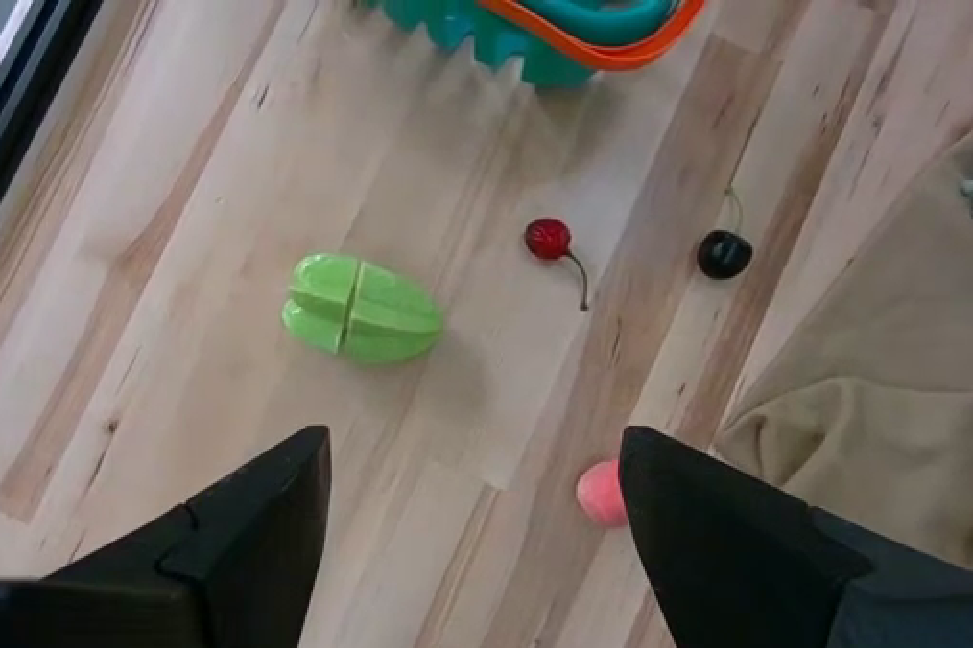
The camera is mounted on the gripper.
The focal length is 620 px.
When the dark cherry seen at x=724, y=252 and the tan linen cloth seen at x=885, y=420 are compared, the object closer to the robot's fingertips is the dark cherry.
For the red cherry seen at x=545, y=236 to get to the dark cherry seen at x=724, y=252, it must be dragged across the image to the right.
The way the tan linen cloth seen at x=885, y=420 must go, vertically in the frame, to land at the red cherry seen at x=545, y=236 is up.
